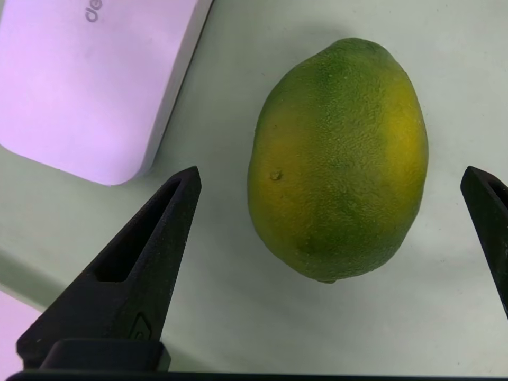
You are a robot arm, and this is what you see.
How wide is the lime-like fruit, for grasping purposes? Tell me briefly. 2.2 in or so.
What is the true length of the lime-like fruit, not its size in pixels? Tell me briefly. It comes to about 3.2 in.
